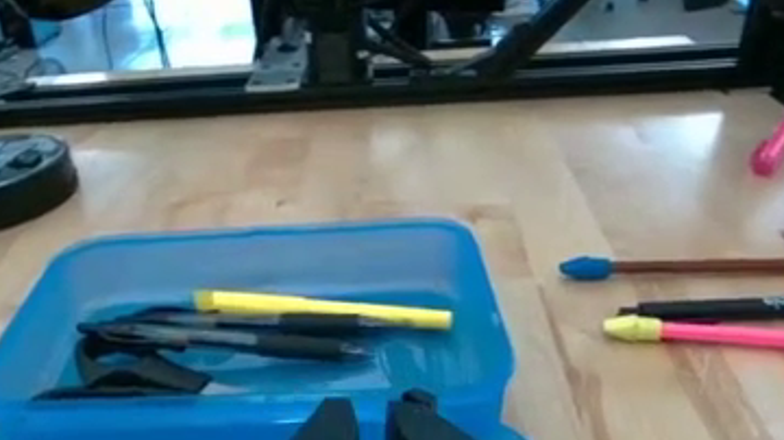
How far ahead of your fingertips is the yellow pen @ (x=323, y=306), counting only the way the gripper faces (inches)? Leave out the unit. 9.1
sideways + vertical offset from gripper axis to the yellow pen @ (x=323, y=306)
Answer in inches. 0.1 to the right, 2.7 down
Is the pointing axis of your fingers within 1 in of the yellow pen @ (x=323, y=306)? no
